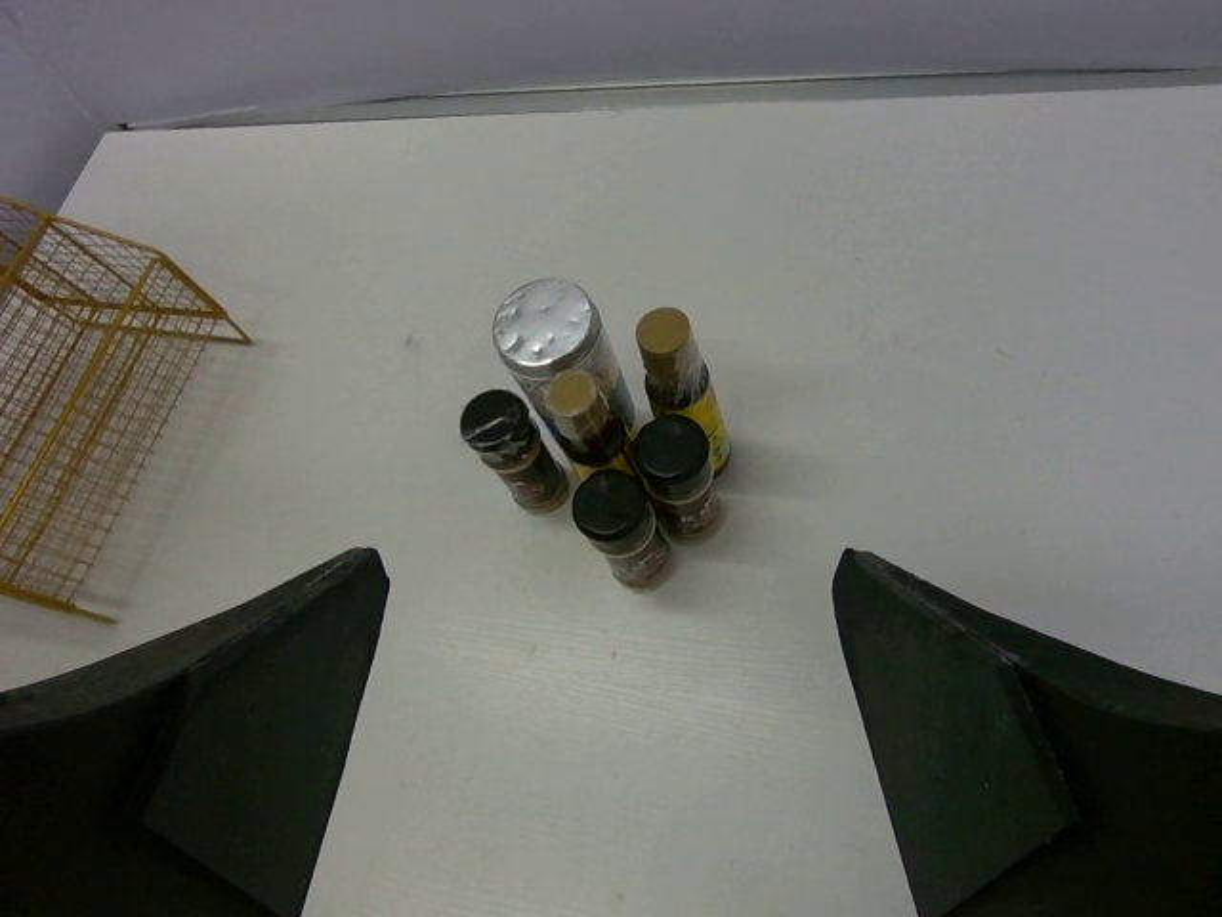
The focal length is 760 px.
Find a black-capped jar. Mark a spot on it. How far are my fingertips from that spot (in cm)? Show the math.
Where the fingertips would meet: at (604, 561), depth ≈ 14.9 cm
Black-capped jar: at (673, 453), depth ≈ 40.0 cm
Forward = object depth − fingertip depth = 40.0 − 14.9 = 25.1 cm
Right of the fingertips ≈ 3.7 cm
Down from the fingertips ≈ -2.2 cm
Straight-line distance = √(forward² + right² + down²) = √(25.1² + 3.7² + (-2.2)²) = 25.5 cm
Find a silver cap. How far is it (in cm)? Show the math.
Pixel: (545, 323)
Edges: (498, 353), (588, 299)
Size in pixels = √((588 − 498)² + (353 − 299)²) = 105 px
Actual size ≈ 5.6 cm
Distance from the camera = focal length × actual size / size in pixels = 760 × 5.6 / 105 = 40.5 cm
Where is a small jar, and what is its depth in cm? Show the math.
Pixel: (613, 514)
Edges: (594, 545), (654, 515)
Size in pixels = √((654 − 594)² + (545 − 515)²) = 67 px
Actual size ≈ 3.5 cm
Distance from the camera = focal length × actual size / size in pixels = 760 × 3.5 / 67 = 39.7 cm
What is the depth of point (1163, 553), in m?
0.421
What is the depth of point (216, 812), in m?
0.088
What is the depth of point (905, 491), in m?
0.469
